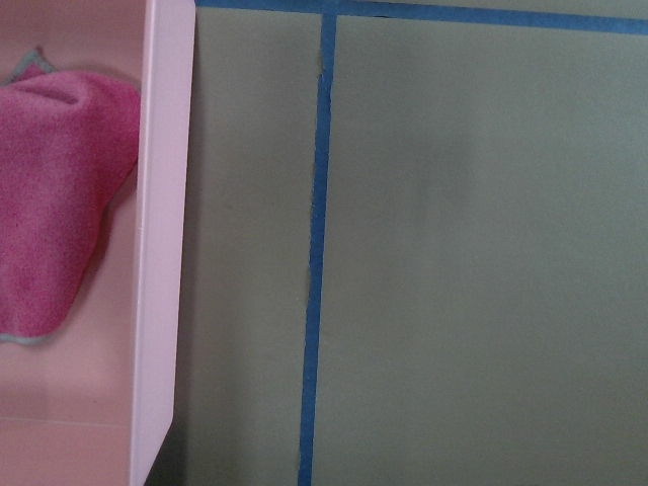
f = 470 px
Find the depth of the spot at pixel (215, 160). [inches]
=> 12.8 inches
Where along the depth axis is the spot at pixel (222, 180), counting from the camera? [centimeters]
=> 32.7 centimeters
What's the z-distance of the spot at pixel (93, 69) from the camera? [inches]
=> 12.5 inches
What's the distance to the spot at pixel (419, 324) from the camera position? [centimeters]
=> 33.7 centimeters
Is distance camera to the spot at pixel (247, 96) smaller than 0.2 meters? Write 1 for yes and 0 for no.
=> 0
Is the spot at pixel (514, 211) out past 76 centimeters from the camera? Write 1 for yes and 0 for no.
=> 0
